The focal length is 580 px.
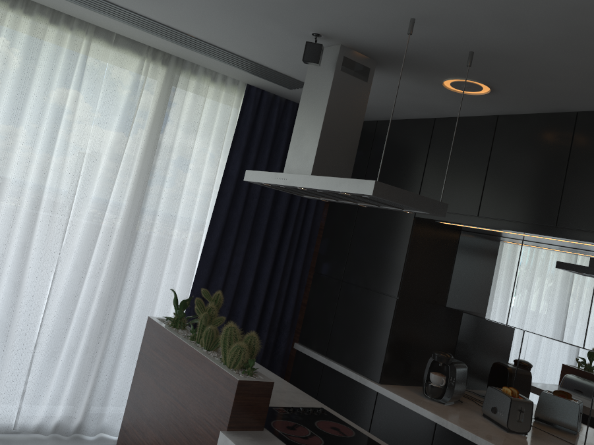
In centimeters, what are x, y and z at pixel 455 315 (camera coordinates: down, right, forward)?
(66, 113, 420)

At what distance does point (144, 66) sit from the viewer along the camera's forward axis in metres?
3.77

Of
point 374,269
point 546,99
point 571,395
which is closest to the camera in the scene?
point 546,99

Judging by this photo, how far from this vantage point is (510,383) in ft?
12.6

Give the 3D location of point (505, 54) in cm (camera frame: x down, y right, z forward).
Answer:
(-73, 92, 251)

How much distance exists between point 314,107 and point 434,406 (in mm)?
1965

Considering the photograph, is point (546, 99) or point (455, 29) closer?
point (455, 29)

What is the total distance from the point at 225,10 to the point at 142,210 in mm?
1659

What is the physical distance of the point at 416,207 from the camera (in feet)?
8.01

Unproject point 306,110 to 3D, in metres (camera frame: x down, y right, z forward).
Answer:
(-0.58, 0.05, 2.97)

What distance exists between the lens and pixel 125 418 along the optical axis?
10.5 ft

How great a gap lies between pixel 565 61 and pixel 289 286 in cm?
276

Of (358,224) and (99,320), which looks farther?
(358,224)

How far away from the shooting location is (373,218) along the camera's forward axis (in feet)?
13.7

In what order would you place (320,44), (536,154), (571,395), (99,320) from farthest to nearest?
(99,320), (571,395), (536,154), (320,44)

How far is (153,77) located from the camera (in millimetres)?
3819

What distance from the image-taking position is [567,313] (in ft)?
11.2

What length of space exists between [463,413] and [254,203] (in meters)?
1.96

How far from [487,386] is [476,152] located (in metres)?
1.59

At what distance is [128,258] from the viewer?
3879mm

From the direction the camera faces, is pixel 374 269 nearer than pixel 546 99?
No

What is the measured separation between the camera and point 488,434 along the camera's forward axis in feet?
10.7

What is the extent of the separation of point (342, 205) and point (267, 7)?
7.04 feet
